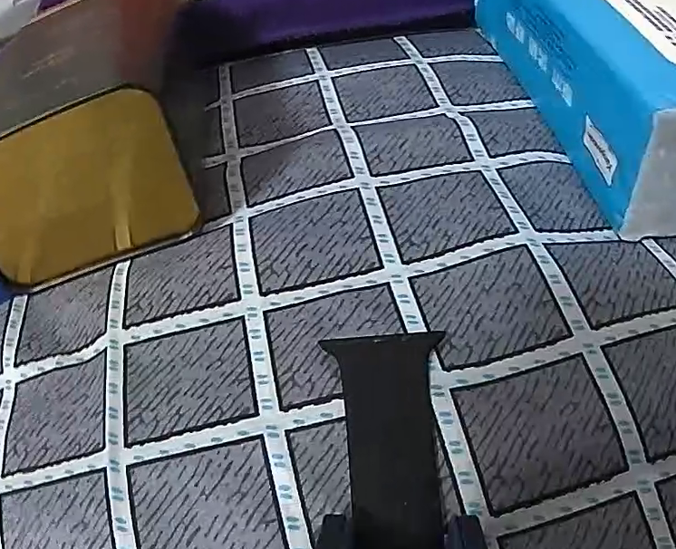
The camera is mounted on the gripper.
The point at (283, 166) lies at roughly 19.8cm from the camera.
Between the point at (535, 404) and the point at (389, 207), the one closer to the camera is the point at (535, 404).
The distance between the camera and the point at (263, 523) comes out to 11.8cm.
Looking through the camera, the point at (169, 374) is about 14.7cm away.
The point at (263, 523) lies at a distance from the point at (193, 46) of about 19.6cm.
The real-world distance between the point at (283, 166) and the point at (389, 207) is approximately 4.4cm.
